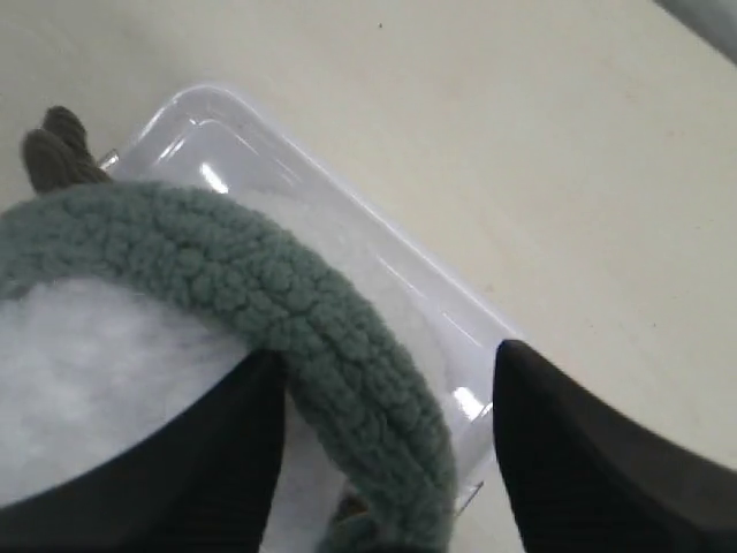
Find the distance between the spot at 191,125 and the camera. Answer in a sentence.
Judging by eye, the spot at 191,125 is 32.5 cm from the camera.

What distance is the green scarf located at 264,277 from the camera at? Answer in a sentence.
Relative to the camera, the green scarf located at 264,277 sits at a depth of 11.5 cm.

